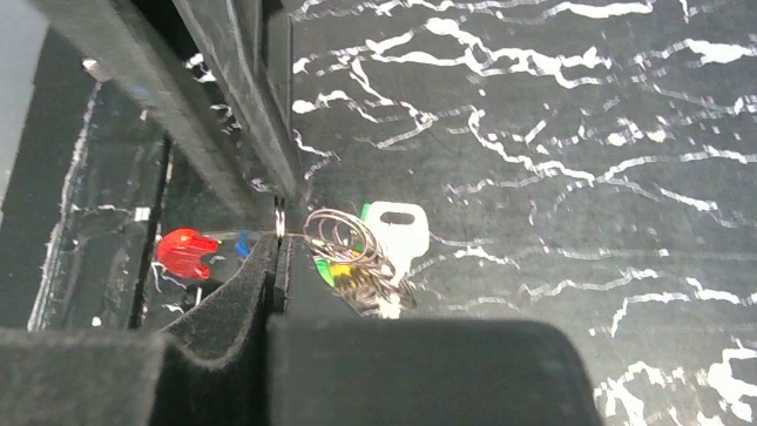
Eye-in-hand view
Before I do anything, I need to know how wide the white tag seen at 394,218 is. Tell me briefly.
Somewhere near 31 millimeters.

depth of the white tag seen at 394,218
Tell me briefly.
It's about 306 millimeters away.

